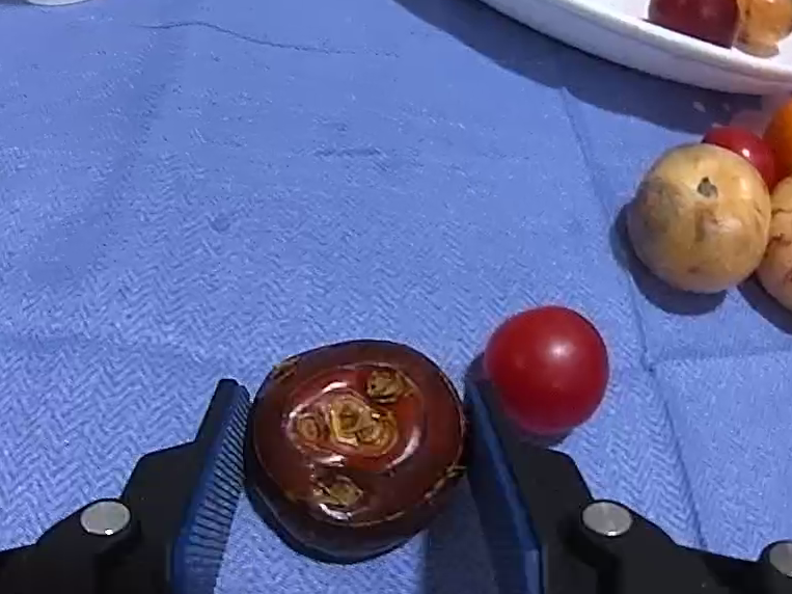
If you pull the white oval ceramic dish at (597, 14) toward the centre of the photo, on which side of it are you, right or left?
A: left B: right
A: left
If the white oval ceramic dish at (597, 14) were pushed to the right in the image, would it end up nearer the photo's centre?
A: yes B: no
B: no
